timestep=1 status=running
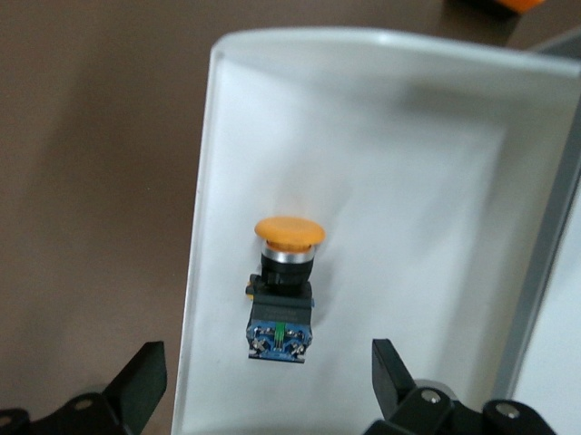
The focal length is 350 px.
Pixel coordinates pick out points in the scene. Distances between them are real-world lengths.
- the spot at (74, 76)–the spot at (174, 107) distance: 113 mm
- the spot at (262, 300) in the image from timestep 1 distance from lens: 273 mm
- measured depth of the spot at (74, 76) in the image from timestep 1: 379 mm
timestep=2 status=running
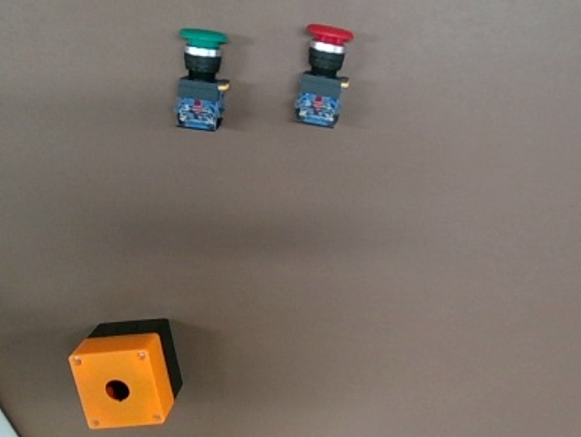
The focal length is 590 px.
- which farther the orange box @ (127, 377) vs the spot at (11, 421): the spot at (11, 421)
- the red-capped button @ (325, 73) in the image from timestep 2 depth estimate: 488 mm
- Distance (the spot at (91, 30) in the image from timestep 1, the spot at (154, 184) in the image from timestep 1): 174 mm
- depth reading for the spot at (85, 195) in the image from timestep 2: 560 mm
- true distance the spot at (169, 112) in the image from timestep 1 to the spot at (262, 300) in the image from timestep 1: 243 mm
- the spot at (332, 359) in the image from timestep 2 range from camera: 581 mm
